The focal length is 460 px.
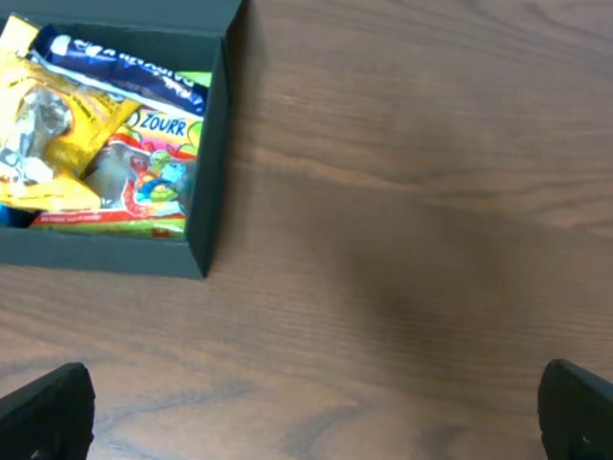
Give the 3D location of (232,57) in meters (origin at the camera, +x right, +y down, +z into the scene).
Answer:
(-0.074, -0.172, 0.457)

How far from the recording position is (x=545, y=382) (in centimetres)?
9.4

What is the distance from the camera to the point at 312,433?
1.067 ft

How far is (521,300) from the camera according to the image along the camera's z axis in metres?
0.376

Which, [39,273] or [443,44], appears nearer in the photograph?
[39,273]

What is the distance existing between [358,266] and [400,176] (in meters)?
0.096

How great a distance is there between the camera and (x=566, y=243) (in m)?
0.399

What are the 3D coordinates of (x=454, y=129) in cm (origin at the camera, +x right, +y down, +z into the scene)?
(14.2, -9.6, 44.0)

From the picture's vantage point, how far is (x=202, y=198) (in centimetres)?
33.4

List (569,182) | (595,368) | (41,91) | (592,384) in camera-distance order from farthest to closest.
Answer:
(569,182), (595,368), (41,91), (592,384)

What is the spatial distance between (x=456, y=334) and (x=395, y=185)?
137 millimetres

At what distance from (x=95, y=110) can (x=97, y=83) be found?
0.031 m

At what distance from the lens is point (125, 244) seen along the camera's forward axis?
0.974 feet

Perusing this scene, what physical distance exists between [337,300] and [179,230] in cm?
13.2

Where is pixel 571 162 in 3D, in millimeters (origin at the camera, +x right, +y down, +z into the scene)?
(252, -64, 434)

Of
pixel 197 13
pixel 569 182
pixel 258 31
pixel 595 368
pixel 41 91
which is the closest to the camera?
pixel 41 91

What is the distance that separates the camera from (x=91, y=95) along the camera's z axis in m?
0.351

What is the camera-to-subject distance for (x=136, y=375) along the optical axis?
1.091 ft

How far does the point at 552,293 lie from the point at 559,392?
334 mm

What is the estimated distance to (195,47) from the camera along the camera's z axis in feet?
1.232

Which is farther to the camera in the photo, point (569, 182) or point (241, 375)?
point (569, 182)

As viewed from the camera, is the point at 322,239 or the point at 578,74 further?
the point at 578,74

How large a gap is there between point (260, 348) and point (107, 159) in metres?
0.192
